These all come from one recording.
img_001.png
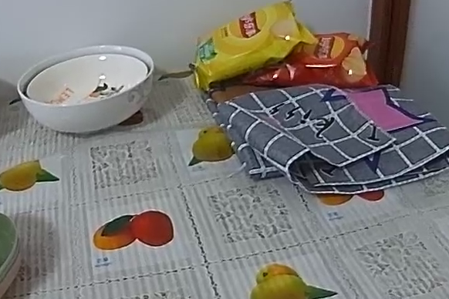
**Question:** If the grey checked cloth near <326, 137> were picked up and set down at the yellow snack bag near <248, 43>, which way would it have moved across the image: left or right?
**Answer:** left

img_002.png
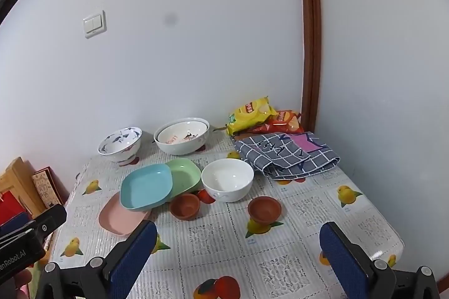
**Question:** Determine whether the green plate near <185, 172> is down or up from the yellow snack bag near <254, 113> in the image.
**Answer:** down

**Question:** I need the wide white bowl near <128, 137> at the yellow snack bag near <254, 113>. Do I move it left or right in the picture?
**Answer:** right

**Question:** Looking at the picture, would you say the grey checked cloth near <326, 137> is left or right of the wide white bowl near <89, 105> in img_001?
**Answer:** right

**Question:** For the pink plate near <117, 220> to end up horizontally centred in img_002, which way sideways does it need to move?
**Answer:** right

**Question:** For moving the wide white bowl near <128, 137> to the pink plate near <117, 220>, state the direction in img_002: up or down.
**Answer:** down

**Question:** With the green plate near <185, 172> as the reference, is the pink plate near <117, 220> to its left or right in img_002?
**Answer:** left

